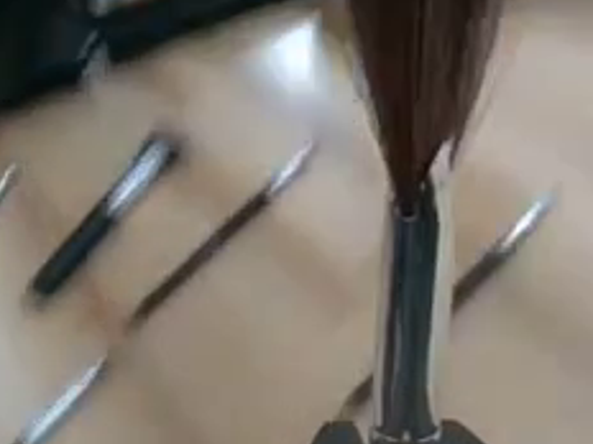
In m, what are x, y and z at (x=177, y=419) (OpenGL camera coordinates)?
(-0.041, -0.069, -0.284)

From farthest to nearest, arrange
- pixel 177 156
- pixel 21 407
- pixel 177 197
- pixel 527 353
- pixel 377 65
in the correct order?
pixel 177 156
pixel 177 197
pixel 21 407
pixel 527 353
pixel 377 65

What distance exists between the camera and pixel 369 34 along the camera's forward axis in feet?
0.29

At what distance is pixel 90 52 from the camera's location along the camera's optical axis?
0.56 metres

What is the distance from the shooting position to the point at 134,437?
281 mm

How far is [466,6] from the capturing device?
0.09m

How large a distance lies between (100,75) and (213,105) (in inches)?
4.33

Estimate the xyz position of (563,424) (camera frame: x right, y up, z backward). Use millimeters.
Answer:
(83, -63, -252)

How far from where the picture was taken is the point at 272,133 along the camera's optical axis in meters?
0.45

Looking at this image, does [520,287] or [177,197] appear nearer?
[520,287]

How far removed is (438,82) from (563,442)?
0.625 feet

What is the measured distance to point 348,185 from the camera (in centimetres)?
39.3

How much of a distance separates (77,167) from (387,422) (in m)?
0.39

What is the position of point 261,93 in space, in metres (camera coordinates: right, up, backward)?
(-0.020, 0.074, -0.495)

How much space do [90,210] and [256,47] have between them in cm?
19.3

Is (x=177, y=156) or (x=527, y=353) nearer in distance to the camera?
(x=527, y=353)

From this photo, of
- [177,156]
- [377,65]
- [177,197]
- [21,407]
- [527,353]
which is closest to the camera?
[377,65]

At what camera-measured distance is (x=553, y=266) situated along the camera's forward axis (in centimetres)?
31.6

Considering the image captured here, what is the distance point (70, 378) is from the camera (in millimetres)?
312

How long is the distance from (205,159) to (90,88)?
14.8cm

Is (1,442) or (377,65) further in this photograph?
(1,442)

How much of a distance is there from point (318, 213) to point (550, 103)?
0.14 m

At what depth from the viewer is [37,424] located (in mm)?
293
